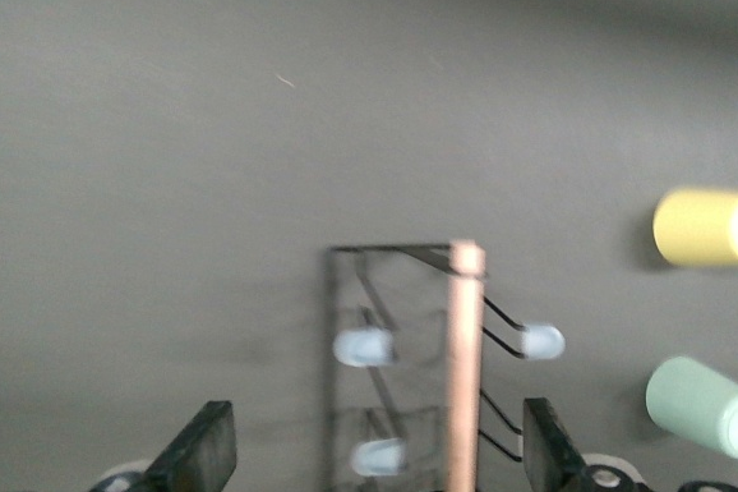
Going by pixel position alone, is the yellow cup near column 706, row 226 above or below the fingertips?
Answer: In the photo, the yellow cup near column 706, row 226 is above the fingertips.
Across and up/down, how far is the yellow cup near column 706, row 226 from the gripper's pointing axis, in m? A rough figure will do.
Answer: Shift 0.27 m to the right and 0.05 m up.
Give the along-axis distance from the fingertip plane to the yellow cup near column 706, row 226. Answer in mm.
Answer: 268 mm ahead.
